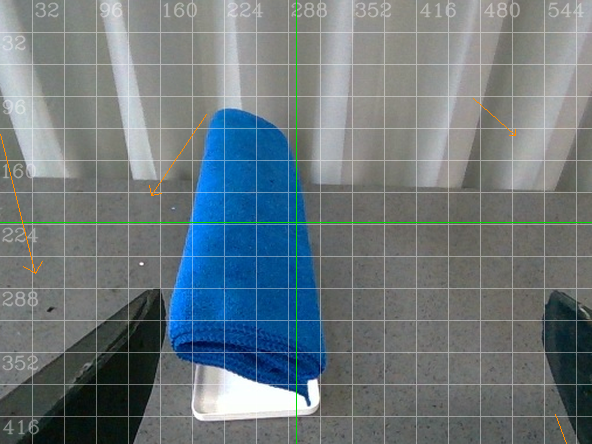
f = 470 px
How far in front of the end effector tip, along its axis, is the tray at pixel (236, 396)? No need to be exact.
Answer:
roughly 19 centimeters
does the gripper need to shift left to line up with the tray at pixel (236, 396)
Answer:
yes
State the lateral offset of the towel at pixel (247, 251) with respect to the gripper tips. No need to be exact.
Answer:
left 5 centimeters
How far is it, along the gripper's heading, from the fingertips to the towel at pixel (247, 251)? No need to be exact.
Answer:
roughly 20 centimeters
